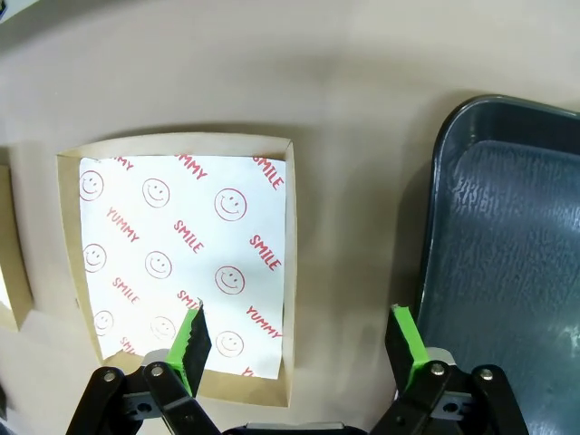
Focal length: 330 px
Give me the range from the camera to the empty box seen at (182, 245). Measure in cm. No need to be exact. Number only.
17
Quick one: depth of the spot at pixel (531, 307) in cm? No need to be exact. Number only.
16
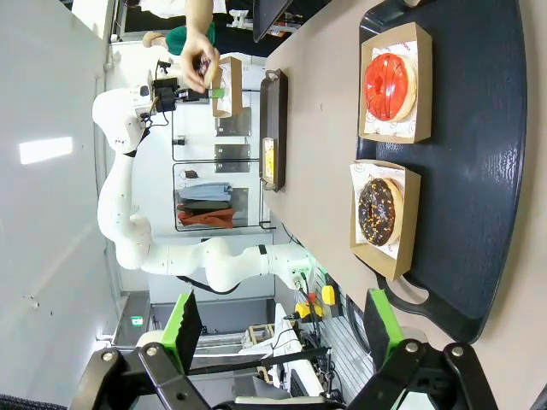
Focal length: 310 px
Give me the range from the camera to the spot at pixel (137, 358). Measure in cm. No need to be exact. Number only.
9
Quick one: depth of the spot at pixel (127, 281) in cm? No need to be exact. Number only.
450
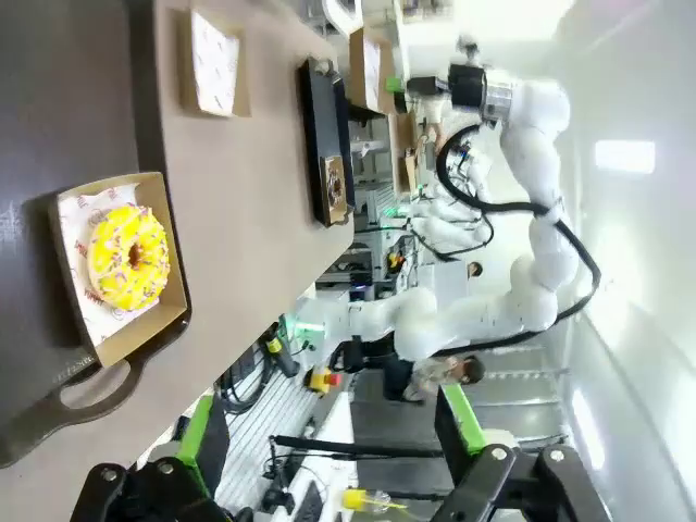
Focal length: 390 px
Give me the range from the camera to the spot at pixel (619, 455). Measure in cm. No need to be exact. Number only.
207
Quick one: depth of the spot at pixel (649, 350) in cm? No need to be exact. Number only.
189
